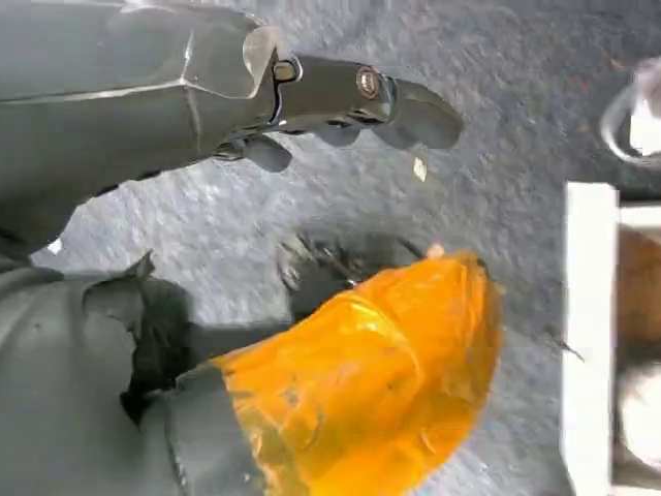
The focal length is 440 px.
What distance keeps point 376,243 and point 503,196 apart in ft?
0.643

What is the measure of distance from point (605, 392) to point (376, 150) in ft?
1.442

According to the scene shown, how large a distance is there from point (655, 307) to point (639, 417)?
14.4 cm

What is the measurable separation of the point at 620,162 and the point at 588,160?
0.037 metres

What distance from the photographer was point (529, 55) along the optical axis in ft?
1.865

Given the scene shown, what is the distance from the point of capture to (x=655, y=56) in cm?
52.0

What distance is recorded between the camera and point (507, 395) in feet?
2.129

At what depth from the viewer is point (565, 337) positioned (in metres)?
0.606

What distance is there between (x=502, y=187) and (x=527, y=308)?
175 millimetres

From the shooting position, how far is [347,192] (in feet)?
2.266

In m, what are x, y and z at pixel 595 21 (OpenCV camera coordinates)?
(0.330, -0.283, 0.536)

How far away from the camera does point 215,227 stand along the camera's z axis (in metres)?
0.777

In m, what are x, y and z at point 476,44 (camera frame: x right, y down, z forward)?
(0.198, -0.275, 0.591)

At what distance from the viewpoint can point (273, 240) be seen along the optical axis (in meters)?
0.742

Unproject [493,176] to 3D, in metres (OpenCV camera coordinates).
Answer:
(0.226, -0.100, 0.607)

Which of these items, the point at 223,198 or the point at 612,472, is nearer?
the point at 612,472

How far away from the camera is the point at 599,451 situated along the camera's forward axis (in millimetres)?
571

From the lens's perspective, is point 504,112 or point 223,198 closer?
point 504,112

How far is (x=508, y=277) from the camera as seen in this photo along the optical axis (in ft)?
2.035

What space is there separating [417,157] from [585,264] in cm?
26.8
